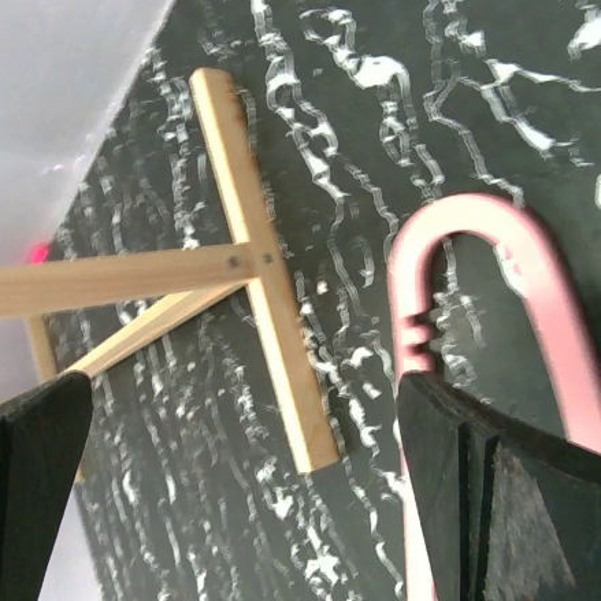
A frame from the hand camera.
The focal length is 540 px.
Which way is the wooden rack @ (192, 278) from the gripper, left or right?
left
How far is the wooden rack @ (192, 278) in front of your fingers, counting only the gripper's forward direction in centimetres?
13.8
